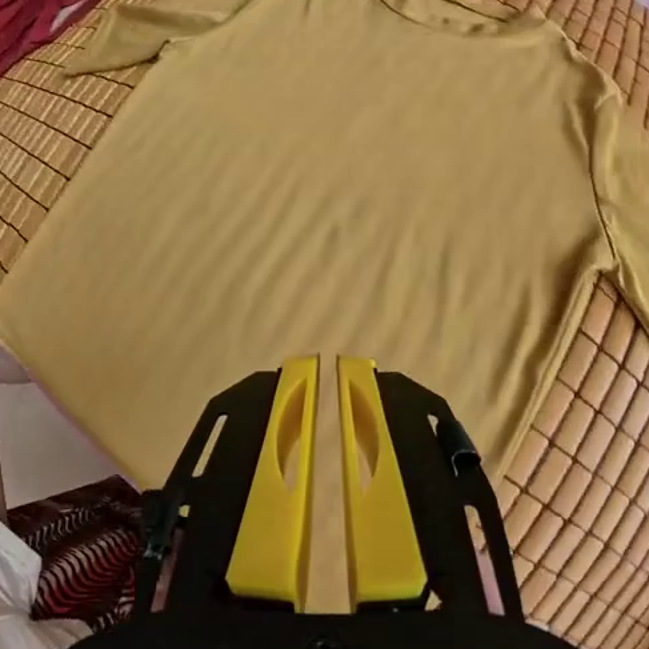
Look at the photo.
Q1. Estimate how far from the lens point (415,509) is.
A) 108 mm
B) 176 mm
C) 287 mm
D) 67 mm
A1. D

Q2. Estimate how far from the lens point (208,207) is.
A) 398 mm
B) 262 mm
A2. B

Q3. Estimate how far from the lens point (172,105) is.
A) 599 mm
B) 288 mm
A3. B

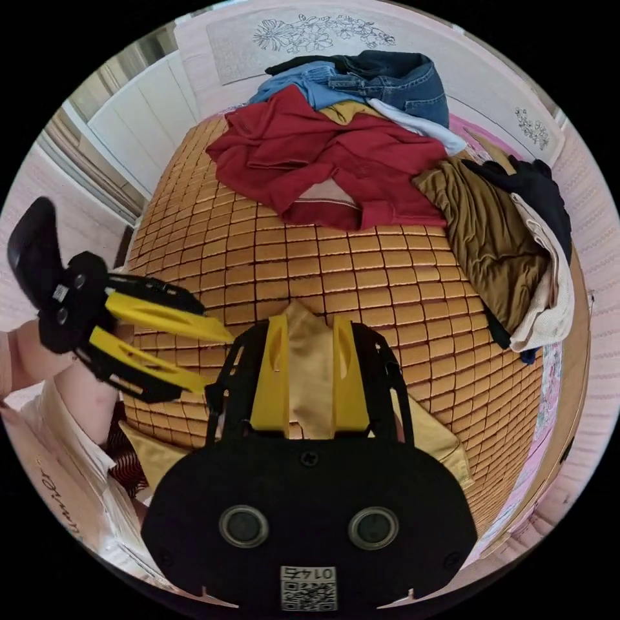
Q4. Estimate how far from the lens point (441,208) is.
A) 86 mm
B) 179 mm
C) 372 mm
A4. B

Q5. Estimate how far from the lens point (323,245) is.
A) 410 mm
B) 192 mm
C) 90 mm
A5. B

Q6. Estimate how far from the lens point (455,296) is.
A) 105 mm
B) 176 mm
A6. B

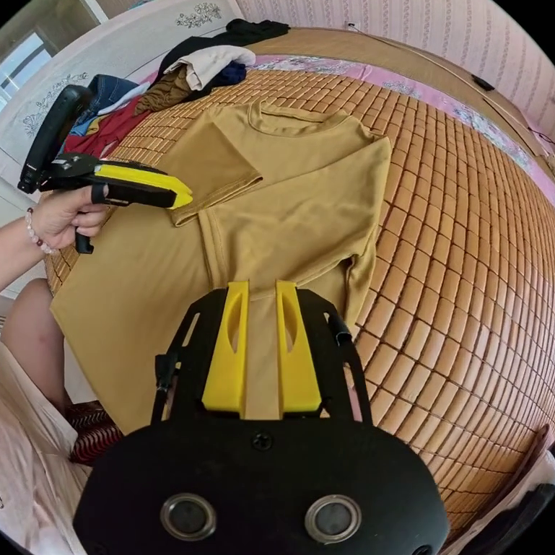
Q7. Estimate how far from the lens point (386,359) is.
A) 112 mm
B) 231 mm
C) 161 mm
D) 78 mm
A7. C

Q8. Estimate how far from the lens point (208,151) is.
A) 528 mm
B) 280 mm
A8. B

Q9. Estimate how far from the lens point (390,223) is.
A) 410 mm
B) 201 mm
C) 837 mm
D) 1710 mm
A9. B

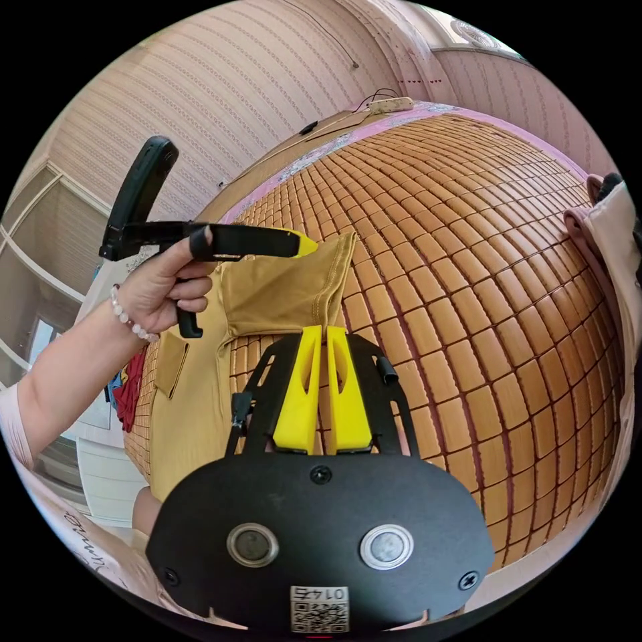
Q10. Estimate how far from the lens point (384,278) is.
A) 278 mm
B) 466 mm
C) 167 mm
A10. C

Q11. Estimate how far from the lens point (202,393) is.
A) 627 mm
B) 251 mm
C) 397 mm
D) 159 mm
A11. B

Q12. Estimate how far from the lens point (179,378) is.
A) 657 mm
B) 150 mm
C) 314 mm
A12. C

